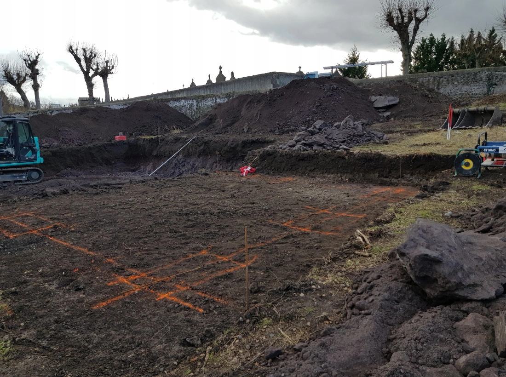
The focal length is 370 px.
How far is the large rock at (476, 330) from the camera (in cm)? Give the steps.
Opposite edges: (453, 327), (493, 327)
True size ≈ 29.1 cm
Apparent size = 493 - 453 = 40 px
Depth = focal length × true size / apparent size = 370 × 29.1 / 40 = 269.2 cm
